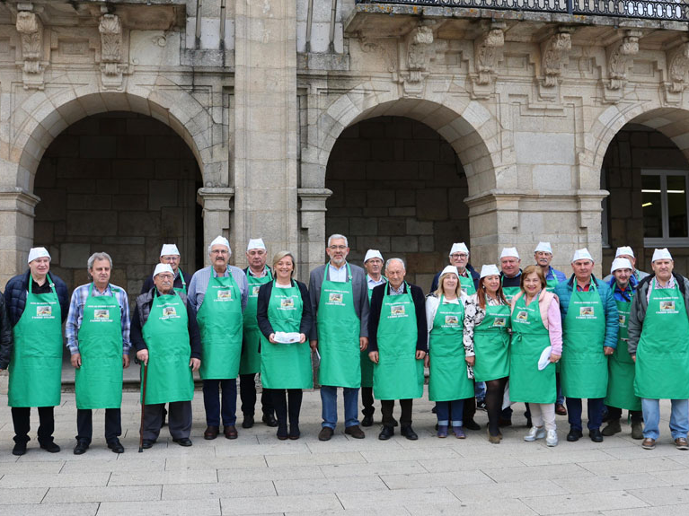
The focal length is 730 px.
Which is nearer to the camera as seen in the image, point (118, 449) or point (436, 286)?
point (118, 449)

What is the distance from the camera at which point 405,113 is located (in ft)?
36.9

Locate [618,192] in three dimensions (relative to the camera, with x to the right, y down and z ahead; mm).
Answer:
(5497, -1315, 14597)

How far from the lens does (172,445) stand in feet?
22.0

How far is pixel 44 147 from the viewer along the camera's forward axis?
10.5 metres

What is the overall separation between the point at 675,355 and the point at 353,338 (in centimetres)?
293

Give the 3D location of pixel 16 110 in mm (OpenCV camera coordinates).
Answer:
(-4441, -1995, 9849)

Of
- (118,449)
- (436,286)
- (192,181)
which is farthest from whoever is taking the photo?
(192,181)

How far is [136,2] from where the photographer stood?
932 cm

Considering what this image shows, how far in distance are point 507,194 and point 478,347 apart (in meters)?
4.19

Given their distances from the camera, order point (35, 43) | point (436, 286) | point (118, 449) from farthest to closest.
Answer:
point (35, 43), point (436, 286), point (118, 449)

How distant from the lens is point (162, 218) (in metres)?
13.5

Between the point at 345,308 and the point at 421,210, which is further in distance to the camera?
the point at 421,210

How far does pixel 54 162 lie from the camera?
13239mm

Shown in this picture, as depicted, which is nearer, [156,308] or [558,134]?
[156,308]

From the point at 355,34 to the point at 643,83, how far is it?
14.8ft

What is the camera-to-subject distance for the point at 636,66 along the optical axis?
11081 mm

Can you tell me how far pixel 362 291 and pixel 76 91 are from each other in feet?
17.8

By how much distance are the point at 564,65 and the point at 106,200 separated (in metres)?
8.25

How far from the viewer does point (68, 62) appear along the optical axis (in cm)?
994

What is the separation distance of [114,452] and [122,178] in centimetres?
795

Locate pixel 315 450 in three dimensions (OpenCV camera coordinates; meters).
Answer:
(-0.26, 1.73, 6.53)

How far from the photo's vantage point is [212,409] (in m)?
7.05
